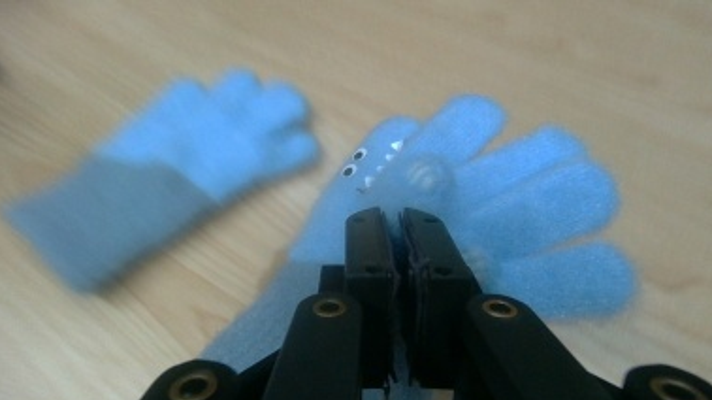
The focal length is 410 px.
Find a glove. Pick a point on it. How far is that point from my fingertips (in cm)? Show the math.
Where the fingertips would meet: at (382, 250), depth ≈ 11.2 cm
Glove: at (215, 138), depth ≈ 18.7 cm
Ahead = object depth - fingertip depth = 18.7 - 11.2 = 7.5 cm
Right of the fingertips ≈ -7.0 cm
Down from the fingertips ≈ -4.6 cm
Straight-line distance = sqrt(ahead^2 + right^2 + down^2) = sqrt(7.5^2 + (-7.0)^2 + (-4.6)^2) = 11.2 cm
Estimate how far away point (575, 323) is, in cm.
15.5
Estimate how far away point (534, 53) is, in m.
0.22
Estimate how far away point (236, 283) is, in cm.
16.8
